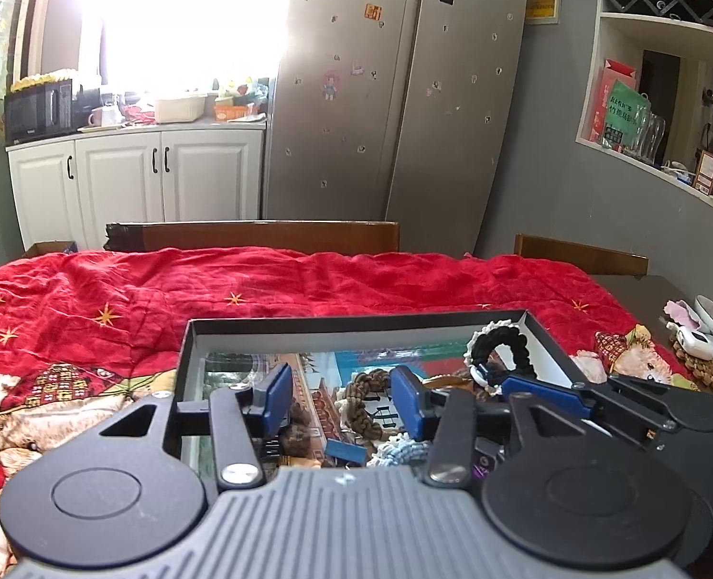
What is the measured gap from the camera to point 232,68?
1465 millimetres

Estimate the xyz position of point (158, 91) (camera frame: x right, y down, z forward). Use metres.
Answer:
(-0.953, -0.960, 1.335)

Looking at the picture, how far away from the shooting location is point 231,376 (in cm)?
25.4

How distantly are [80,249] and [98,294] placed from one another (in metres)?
1.571

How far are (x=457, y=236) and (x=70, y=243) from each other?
1.839m

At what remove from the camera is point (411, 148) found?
122.1 centimetres

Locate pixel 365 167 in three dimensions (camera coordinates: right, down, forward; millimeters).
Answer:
(35, -437, 1223)

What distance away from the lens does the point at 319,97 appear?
3.427 feet

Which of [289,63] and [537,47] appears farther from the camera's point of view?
[537,47]

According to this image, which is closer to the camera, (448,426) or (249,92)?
(448,426)

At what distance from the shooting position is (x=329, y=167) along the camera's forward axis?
1.193 meters

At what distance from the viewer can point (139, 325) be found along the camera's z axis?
0.923 ft

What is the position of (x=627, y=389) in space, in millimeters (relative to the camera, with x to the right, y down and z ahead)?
(148, 55, 146)

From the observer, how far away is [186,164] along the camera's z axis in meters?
1.359

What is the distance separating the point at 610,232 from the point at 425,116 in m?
0.763

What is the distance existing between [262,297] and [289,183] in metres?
0.935

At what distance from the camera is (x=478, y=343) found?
0.259m

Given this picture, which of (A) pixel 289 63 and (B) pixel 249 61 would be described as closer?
(A) pixel 289 63

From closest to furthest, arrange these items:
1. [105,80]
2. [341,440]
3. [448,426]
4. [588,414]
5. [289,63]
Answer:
[448,426], [588,414], [341,440], [289,63], [105,80]

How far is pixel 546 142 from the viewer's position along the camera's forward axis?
1143 millimetres

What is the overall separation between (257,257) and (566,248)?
0.645 meters

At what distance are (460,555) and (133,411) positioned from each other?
0.086m

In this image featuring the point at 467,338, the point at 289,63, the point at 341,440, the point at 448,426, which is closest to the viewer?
the point at 448,426
